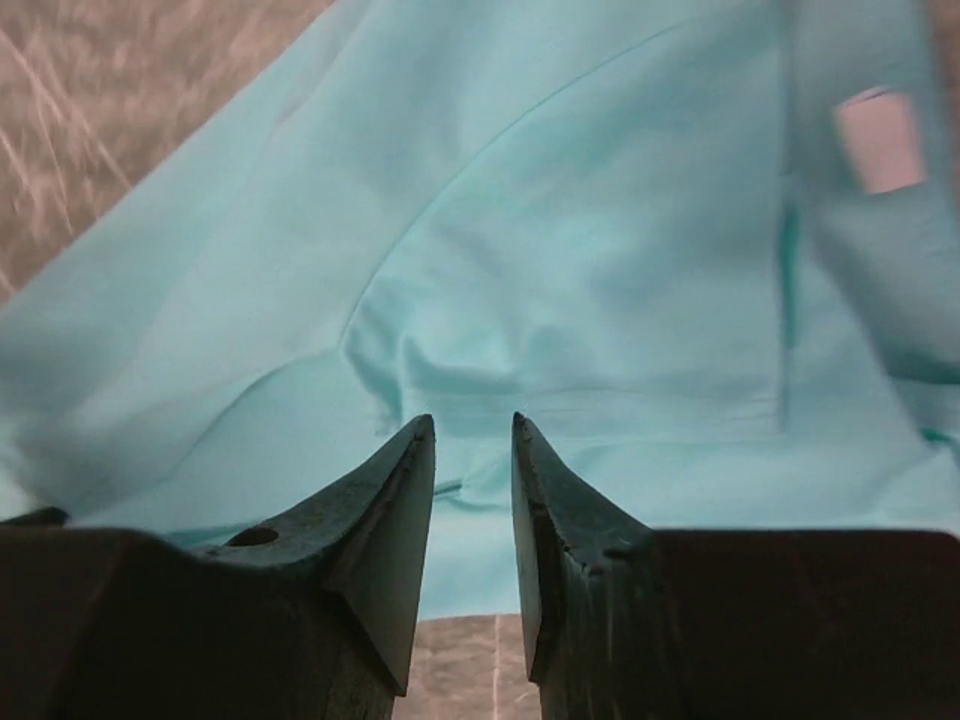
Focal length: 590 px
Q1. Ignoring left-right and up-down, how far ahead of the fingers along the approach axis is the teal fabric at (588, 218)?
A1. roughly 82 mm

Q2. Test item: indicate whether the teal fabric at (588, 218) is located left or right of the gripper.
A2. right

